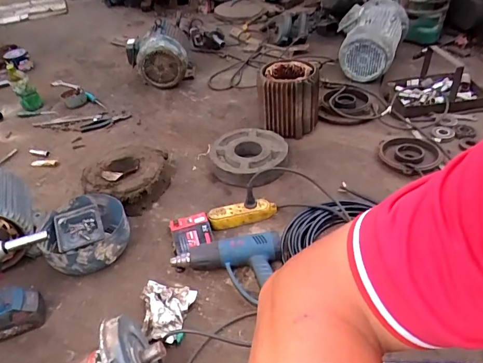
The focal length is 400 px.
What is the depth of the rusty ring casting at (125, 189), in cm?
125.4
